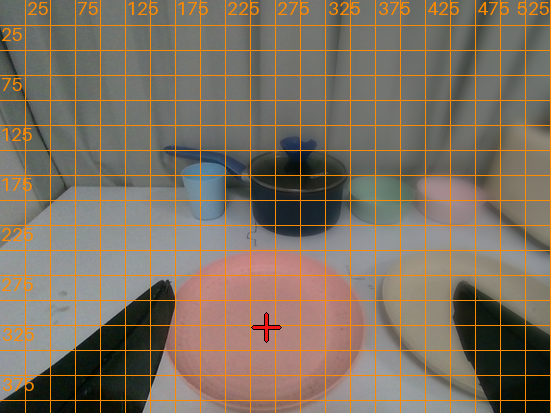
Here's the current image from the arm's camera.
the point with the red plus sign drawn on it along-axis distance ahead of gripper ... 207mm.
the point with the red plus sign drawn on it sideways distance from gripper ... Left by 19mm.
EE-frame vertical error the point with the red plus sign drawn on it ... Down by 254mm.
